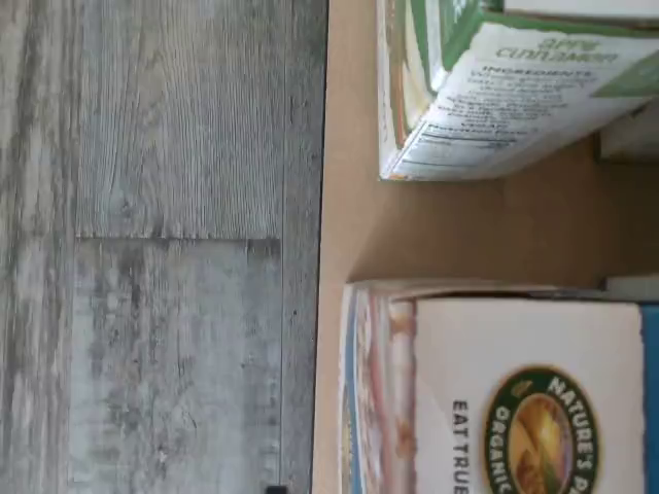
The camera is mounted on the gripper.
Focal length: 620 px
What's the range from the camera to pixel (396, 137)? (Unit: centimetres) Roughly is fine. Roughly 24 cm.
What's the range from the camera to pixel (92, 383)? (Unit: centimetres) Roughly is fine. Roughly 39 cm.
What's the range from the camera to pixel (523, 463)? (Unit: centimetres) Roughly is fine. Roughly 11 cm.
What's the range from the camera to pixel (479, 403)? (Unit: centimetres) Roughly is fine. Roughly 11 cm.
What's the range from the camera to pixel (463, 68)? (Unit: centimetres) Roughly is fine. Roughly 14 cm.
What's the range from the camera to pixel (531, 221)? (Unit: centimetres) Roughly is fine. Roughly 32 cm.
